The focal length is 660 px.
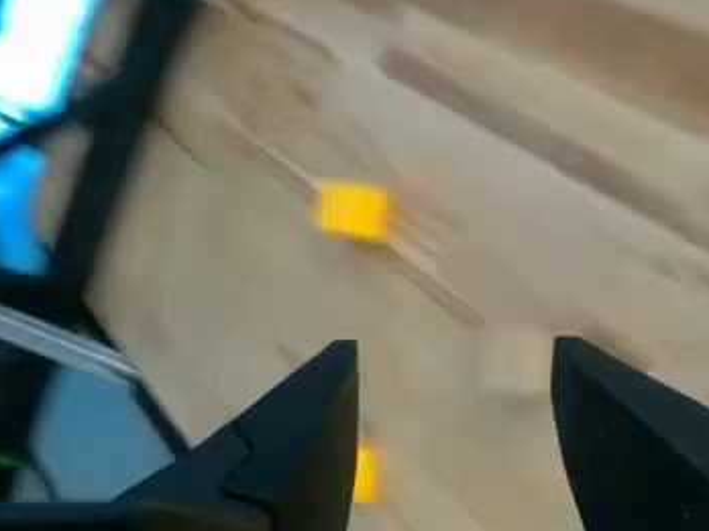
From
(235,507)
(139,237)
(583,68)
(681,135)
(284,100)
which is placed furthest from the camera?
(139,237)

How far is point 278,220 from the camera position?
478 mm

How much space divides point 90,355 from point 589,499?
0.571m

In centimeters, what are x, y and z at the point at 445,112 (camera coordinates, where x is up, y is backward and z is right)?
(9.0, -38.7, 5.4)

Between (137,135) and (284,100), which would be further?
(137,135)

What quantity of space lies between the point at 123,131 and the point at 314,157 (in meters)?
0.234

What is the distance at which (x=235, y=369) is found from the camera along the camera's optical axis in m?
0.497

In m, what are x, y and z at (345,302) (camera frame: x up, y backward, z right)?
(-0.023, -0.428, -0.005)

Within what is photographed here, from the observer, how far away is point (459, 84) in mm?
381

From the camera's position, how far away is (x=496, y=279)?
0.356m

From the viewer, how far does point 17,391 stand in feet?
2.284

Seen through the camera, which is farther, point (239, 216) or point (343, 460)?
point (239, 216)

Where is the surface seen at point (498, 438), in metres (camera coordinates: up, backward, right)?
(-0.092, -0.347, 0.076)

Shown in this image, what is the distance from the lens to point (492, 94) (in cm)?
36.7

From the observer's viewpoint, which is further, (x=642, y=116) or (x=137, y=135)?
(x=137, y=135)

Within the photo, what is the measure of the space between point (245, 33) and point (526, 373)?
1.141ft

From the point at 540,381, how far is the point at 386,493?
12.4 cm

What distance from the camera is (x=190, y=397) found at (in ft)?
1.741

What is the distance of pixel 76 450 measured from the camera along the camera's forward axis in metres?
0.642

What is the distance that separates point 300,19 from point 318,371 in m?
0.435

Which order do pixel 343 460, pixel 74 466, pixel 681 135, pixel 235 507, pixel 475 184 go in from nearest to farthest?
pixel 235 507, pixel 343 460, pixel 681 135, pixel 475 184, pixel 74 466

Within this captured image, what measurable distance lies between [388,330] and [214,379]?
17.2 cm

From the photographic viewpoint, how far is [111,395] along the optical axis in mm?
608
